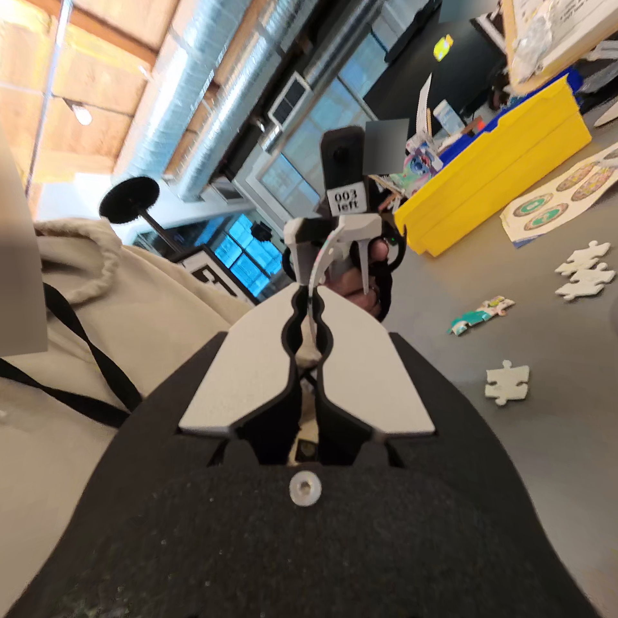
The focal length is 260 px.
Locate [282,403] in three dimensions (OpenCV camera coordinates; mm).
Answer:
(-7, 25, 69)

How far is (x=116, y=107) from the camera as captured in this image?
9.110ft

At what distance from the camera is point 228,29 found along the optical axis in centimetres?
230.8

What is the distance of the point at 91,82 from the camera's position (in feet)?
7.981

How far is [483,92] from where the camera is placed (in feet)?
9.224

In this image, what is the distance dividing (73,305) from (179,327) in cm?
10.5

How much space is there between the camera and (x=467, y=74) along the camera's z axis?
2.792 metres

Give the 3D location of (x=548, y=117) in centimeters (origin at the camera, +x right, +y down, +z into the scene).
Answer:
(35.4, -28.3, 38.3)

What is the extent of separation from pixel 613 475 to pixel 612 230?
222mm

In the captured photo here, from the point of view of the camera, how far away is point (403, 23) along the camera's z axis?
12.002ft

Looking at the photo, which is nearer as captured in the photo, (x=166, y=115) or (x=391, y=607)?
(x=391, y=607)

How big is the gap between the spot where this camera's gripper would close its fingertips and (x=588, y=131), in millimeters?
613

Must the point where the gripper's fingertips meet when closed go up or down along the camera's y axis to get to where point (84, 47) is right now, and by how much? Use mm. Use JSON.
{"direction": "up", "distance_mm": 1958}

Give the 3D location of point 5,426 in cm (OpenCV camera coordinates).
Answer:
(-22.3, 8.6, 19.1)

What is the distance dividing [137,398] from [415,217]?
0.488 meters

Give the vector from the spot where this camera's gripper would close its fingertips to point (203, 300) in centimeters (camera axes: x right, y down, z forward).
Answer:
(-16.8, -0.3, 27.1)

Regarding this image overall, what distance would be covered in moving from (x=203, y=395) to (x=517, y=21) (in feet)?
2.359

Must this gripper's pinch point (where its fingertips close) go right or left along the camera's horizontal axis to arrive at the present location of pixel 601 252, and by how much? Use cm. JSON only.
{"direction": "right", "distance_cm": 24.0}

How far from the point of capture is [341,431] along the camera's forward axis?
0.069 metres

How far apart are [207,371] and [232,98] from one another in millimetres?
3880

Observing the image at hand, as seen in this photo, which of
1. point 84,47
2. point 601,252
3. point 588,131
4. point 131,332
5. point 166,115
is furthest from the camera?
point 166,115

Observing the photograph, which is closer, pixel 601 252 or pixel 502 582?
pixel 502 582

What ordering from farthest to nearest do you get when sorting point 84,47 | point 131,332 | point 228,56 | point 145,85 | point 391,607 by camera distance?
point 228,56 > point 145,85 > point 84,47 > point 131,332 > point 391,607

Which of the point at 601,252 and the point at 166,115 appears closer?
the point at 601,252

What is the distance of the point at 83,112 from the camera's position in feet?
7.763

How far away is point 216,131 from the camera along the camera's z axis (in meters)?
3.189

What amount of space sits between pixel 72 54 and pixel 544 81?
3.440 metres
